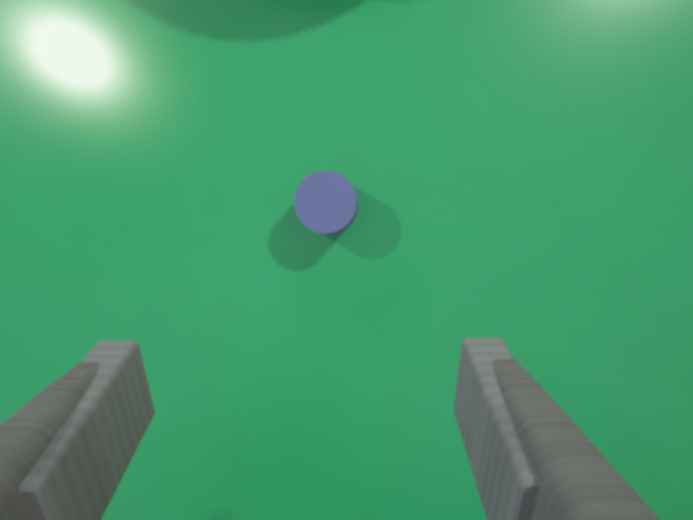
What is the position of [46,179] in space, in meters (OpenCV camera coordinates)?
(-0.150, -0.040, 0.231)

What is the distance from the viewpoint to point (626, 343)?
0.715 feet

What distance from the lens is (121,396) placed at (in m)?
0.08

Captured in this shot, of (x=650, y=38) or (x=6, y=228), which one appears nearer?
(x=650, y=38)

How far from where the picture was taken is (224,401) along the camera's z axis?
23.1cm

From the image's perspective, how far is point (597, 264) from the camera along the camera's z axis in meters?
0.22

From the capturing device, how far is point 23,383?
9.34 inches

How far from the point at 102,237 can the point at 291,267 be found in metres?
0.10

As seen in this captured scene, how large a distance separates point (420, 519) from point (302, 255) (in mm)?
143

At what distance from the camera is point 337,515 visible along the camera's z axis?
231mm

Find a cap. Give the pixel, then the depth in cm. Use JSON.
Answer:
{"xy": [325, 202], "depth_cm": 20.1}

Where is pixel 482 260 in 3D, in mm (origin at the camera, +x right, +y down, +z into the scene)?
(65, 0, 220)

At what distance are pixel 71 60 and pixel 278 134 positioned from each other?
10.9 cm

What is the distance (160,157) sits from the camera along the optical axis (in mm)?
227

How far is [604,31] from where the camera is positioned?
21.1 centimetres

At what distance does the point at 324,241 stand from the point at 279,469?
117 mm
